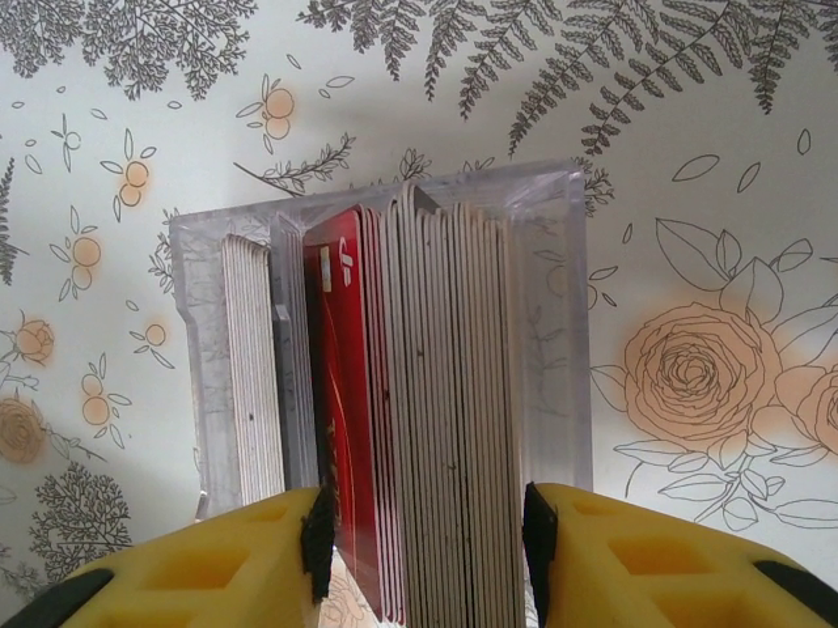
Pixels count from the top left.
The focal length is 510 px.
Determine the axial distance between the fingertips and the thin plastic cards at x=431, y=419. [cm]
0.7 centimetres
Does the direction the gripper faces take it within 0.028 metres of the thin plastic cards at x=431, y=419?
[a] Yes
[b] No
[a] Yes
